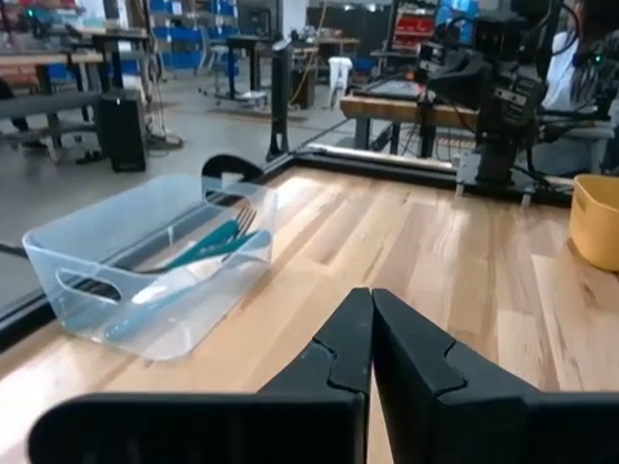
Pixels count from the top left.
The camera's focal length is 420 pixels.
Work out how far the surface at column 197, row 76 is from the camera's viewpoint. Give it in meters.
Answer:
The surface at column 197, row 76 sits about 6.084 m away.
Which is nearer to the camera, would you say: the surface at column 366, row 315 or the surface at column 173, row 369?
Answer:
the surface at column 366, row 315
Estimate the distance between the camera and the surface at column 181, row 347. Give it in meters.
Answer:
Roughly 0.327 m from the viewpoint.
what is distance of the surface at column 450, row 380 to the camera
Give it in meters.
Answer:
Maybe 0.059 m.
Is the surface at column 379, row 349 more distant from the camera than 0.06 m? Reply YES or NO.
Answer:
YES
